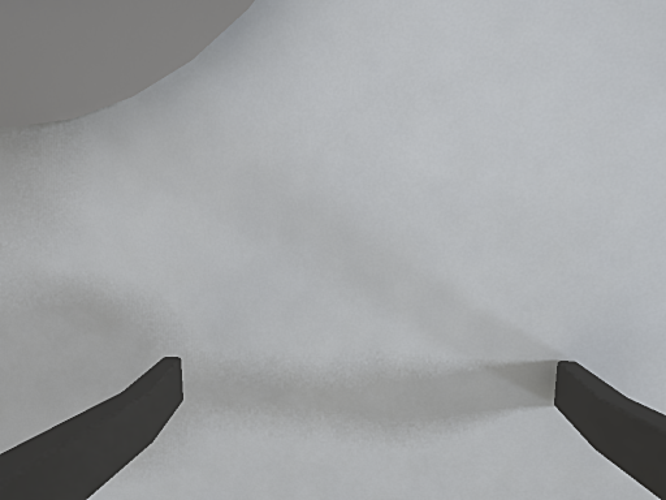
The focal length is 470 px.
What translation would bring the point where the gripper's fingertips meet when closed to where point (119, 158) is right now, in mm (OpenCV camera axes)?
(-75, -66, 8)

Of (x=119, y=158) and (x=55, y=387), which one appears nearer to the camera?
(x=119, y=158)

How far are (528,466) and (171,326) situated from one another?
119mm

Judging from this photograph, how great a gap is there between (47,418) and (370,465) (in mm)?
117

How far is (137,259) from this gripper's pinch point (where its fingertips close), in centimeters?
8.1

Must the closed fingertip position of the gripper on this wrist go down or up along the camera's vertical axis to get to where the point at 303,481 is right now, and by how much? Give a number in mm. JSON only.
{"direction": "down", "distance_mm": 39}

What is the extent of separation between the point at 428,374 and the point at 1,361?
0.489ft

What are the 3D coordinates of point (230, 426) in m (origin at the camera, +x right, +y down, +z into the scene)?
(-0.034, 0.059, 0.156)

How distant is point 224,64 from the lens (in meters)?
0.131

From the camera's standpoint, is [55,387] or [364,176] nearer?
[364,176]

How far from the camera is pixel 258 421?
0.154m

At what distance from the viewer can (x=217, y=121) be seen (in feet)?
0.441

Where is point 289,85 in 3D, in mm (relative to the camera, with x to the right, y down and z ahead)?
(-12, -45, 129)

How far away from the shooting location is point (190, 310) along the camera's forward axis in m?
0.149

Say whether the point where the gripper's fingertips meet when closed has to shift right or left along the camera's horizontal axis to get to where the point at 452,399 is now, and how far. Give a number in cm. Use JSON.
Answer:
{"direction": "right", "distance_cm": 2.6}

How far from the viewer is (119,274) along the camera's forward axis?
15.1 cm

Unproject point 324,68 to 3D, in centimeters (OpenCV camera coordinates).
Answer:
(-0.2, -4.9, 12.6)

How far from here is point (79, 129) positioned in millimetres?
142

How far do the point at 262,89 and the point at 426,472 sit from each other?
12.6 cm

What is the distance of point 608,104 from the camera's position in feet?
0.382

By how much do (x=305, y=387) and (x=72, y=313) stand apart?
0.270ft

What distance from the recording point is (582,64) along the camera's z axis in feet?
0.379

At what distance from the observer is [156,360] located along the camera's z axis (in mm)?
156

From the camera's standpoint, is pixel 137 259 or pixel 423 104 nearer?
pixel 423 104

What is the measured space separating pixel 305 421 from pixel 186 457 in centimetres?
4.6
